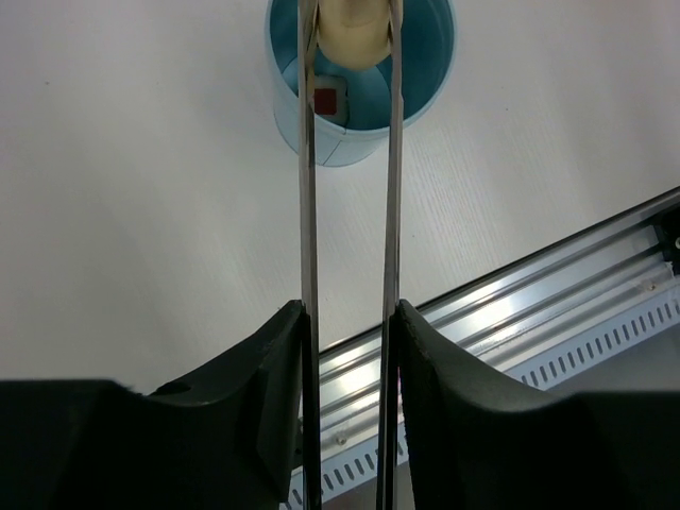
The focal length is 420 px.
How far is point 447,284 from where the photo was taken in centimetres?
40.2

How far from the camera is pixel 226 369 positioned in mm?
86

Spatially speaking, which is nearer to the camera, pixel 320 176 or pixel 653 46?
pixel 320 176

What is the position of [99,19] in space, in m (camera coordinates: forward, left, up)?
(0.339, 0.204, 0.195)

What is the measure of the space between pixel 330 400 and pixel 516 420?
0.369 meters

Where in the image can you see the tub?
(319, 133)

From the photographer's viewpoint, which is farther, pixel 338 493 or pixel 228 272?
pixel 338 493

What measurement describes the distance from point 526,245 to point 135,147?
1.221 ft

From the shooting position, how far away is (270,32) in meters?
0.224

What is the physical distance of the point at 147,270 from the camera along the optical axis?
0.361 metres

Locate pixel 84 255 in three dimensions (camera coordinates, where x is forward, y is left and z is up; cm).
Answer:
(35.3, 22.4, 0.0)

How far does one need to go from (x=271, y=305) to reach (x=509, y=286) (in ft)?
0.761

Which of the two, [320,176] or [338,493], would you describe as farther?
[338,493]

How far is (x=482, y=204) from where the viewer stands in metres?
0.399

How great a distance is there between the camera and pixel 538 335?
0.417m

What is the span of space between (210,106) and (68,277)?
19.1 centimetres

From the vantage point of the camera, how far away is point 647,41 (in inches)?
16.02

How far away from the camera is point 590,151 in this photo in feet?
1.344
